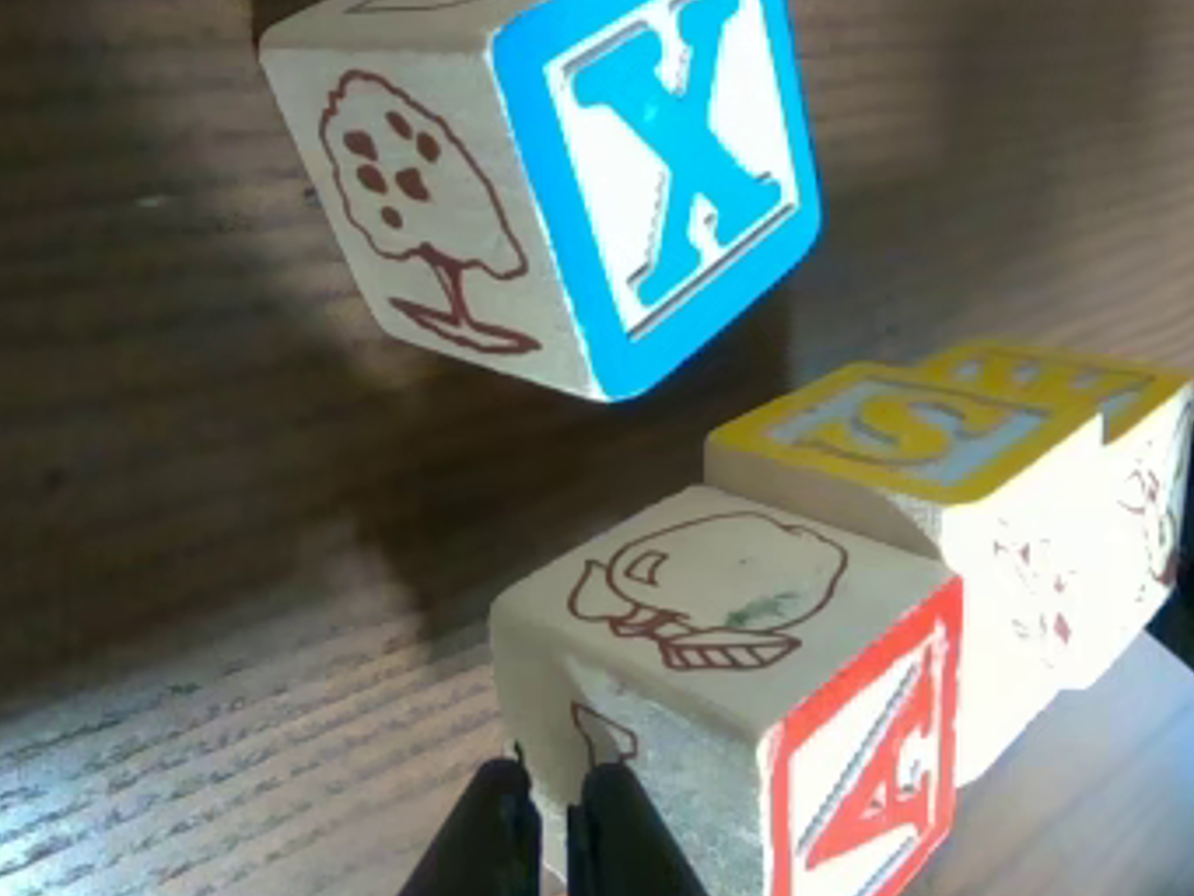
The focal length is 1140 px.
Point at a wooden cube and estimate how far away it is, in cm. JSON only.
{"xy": [943, 467], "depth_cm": 10.8}
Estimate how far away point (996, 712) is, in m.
0.11
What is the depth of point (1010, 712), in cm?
11.3
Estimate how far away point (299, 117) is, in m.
0.09
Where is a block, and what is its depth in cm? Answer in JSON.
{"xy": [537, 89], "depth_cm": 7.5}
